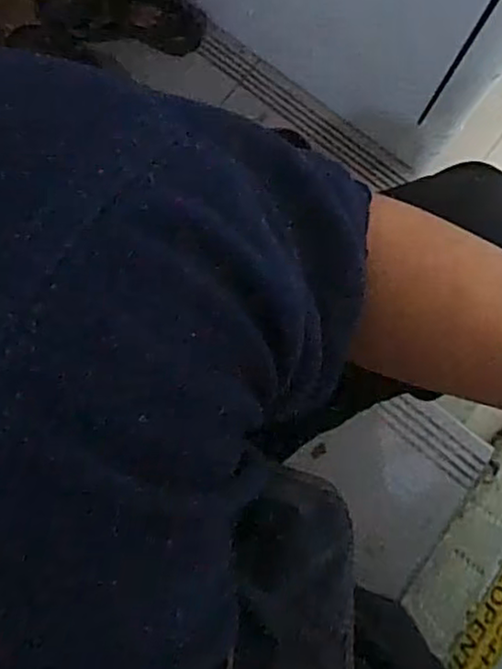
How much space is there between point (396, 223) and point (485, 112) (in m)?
0.986

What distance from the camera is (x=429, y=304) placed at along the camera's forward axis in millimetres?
295

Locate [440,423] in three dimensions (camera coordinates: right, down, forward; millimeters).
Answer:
(224, 96, 813)

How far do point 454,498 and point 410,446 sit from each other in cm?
7.4

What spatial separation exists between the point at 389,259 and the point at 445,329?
0.039 metres

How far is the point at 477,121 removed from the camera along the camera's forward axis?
115.3cm

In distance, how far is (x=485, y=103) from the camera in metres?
1.171

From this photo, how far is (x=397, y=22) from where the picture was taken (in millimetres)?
864

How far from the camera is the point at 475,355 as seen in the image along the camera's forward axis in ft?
0.963

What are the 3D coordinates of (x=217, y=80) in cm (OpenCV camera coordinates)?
(-5.5, -41.5, 101.8)

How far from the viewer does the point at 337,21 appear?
906 mm

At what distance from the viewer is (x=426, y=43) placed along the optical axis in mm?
868

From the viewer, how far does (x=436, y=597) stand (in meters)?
0.994

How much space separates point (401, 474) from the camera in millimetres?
804

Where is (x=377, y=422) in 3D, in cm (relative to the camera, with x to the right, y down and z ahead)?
(14.9, 9.3, 80.5)
